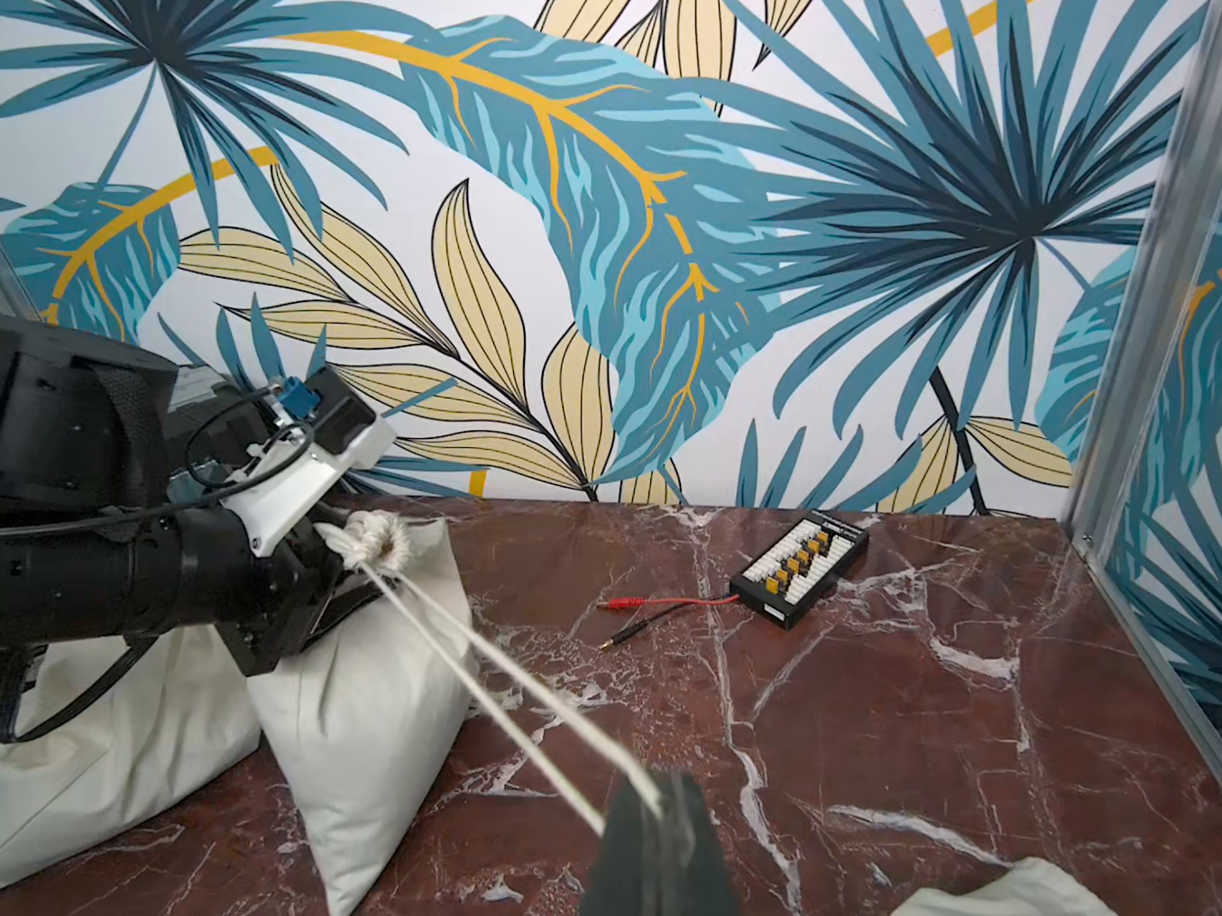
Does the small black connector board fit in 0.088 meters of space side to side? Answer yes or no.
Yes.
